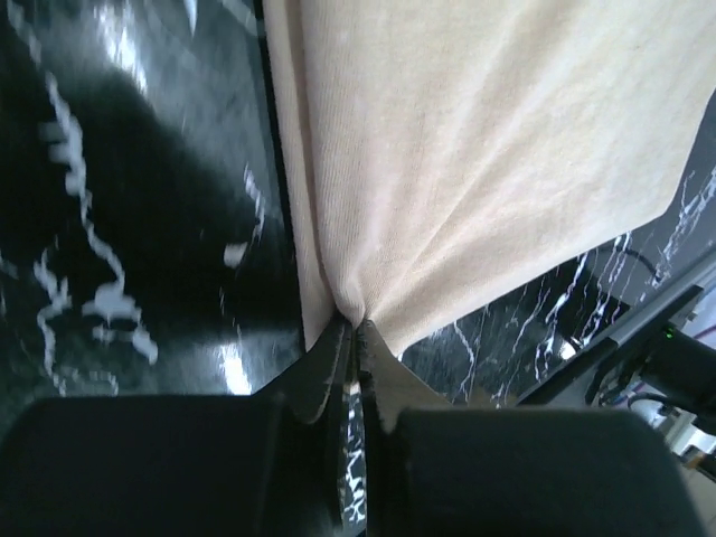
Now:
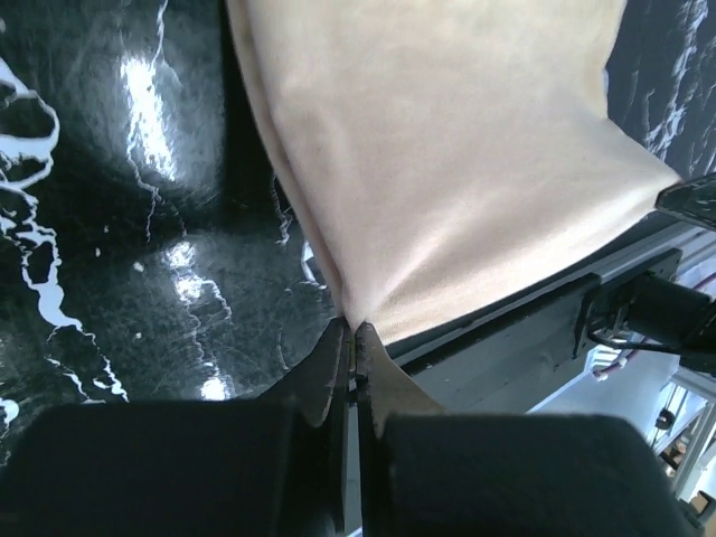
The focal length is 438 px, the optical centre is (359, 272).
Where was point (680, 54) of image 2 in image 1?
out of view
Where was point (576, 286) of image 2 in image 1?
[592, 362]
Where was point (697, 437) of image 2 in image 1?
hidden
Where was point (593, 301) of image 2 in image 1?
[608, 371]
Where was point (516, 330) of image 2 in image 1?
hidden
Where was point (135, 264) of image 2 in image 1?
out of view
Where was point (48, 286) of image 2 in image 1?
out of view
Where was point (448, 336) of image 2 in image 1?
hidden
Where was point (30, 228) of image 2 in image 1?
out of view
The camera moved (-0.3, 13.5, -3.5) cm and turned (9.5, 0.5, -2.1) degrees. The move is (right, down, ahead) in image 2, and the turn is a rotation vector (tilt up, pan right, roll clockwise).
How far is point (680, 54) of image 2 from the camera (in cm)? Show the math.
Same point in image 1: out of view, so can't triangulate
Estimated depth ~ 35.0 cm
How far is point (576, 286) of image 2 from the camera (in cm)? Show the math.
Same point in image 1: (592, 362)
Lens distortion: small
Without the rotation = (592, 362) rotated by (-9.5, -0.5, 2.1) degrees = (594, 450)
Disparity in y = 450 - 286 = 164 px
Pixels from centre = 450 - 272 = 178 px
Depth = (focal length * move down - pixels from centre * move ahead) / disparity = (438 * 13.5 - 178 * (-3.5)) / 164 = (5913 - (-623)) / 164 = 6536 / 164 = 39.9 cm
